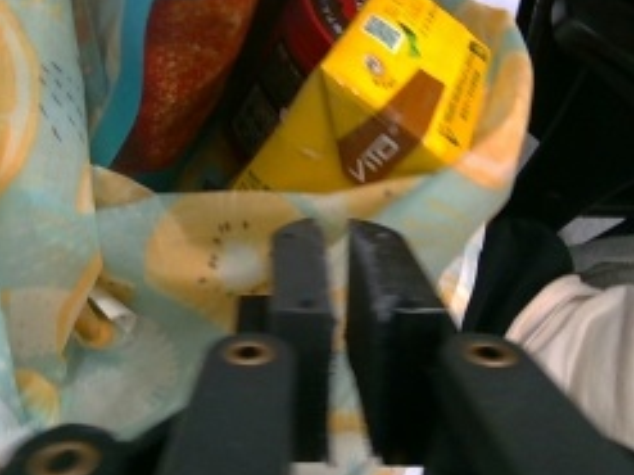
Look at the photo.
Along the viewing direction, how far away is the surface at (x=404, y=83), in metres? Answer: 0.135 metres.
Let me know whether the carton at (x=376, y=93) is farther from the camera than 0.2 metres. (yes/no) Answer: no
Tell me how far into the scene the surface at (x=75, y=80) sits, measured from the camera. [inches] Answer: Roughly 5.0 inches.
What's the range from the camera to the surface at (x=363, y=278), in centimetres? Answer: The camera is 9.0 centimetres from the surface at (x=363, y=278).
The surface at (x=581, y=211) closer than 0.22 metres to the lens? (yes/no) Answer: no
